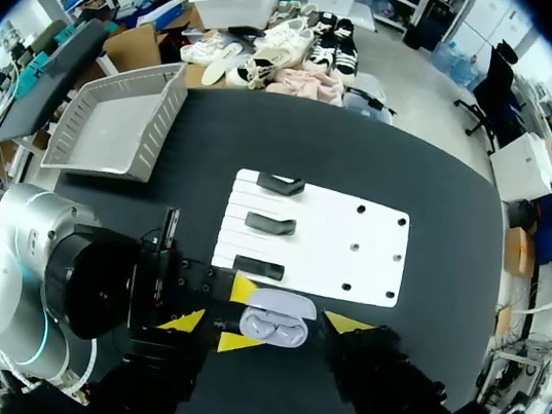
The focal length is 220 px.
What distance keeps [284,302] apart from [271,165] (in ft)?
0.835

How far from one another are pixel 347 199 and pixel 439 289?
0.829 ft

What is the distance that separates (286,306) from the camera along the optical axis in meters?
0.131

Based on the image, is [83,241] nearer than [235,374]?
Yes

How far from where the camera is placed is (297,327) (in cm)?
13.3

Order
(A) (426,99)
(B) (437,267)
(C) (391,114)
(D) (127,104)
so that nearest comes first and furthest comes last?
(B) (437,267) → (D) (127,104) → (C) (391,114) → (A) (426,99)

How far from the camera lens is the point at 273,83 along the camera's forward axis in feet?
2.125

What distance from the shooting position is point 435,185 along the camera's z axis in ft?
1.166

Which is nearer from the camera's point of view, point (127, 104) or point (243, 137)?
point (243, 137)

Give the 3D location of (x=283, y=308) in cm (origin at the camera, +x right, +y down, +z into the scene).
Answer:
(0.5, 6.7, 13.1)

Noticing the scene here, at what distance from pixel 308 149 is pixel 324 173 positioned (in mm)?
50

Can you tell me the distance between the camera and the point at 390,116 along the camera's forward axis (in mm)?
1048

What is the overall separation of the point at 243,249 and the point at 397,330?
295mm

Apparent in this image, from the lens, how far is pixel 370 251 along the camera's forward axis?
30.9cm

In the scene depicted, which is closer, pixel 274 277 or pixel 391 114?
pixel 274 277

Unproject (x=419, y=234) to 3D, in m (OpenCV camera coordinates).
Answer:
(0.260, 0.042, 0.327)

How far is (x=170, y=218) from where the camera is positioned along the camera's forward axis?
0.508ft

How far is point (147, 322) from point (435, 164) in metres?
0.536

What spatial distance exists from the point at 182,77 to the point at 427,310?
631mm

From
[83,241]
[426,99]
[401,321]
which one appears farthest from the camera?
[426,99]

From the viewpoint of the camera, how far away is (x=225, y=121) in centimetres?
37.5

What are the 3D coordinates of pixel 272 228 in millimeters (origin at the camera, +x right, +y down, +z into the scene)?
(-4, 29, 292)

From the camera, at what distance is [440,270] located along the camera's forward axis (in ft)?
1.016
